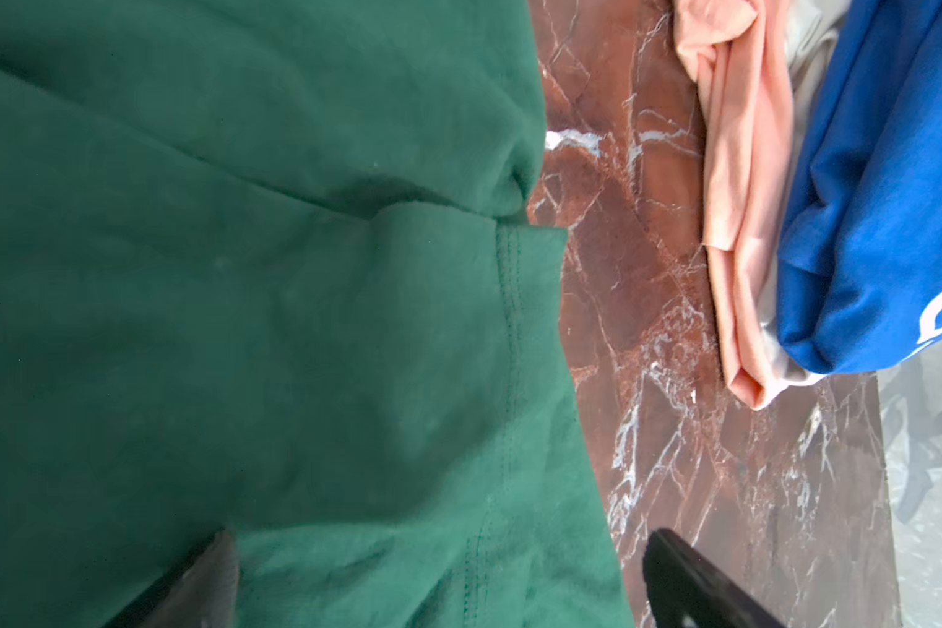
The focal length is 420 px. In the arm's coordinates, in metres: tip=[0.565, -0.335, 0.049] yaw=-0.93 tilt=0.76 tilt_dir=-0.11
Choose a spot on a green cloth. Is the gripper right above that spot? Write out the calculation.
Green cloth: pixel (206, 273)
Going straight down, the gripper lands at: (397, 526)
Offset right in the image ≈ -0.045 m
Offset up in the image ≈ 0.060 m
Image right, in the arm's axes = (cos(yaw), sin(yaw)) = (cos(-0.93), sin(-0.93)) = (0.598, -0.802)
Image up, in the arm's axes = (-sin(yaw), cos(yaw)) = (0.802, 0.598)
Move = offset right * image right + offset up * image up = -0.045 * (0.598, -0.802) + 0.060 * (0.802, 0.598) = (0.021, 0.072) m
New position = tip + move = (0.565, -0.335) + (0.021, 0.072) = (0.586, -0.263) m
Length of the move = sqrt(0.021^2 + 0.072^2) = 0.075 m
Lined up (within 0.02 m)? 0.075 >= 0.02, so no
